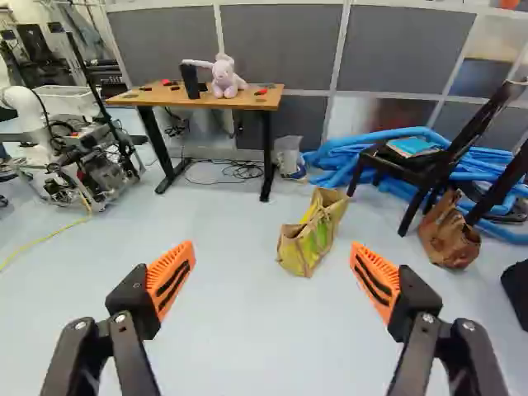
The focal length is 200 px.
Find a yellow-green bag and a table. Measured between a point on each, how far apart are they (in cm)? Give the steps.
Yellow-green bag: at (306, 239), depth ≈ 99.1 cm
Table: at (160, 98), depth ≈ 117.4 cm
Gap across the image ≈ 116.8 cm
Depth gap = 117.4 − 99.1 = 18.3 cm
Straight-line distance = √(gap across the image² + depth gap²) = √(116.8² + 18.3²) = 118.2 cm
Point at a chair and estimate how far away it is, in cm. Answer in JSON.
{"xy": [396, 167], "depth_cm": 114.0}
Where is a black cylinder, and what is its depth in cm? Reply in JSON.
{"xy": [190, 83], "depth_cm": 111.8}
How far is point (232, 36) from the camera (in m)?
1.435
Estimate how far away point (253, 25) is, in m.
1.379
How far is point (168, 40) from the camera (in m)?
1.505
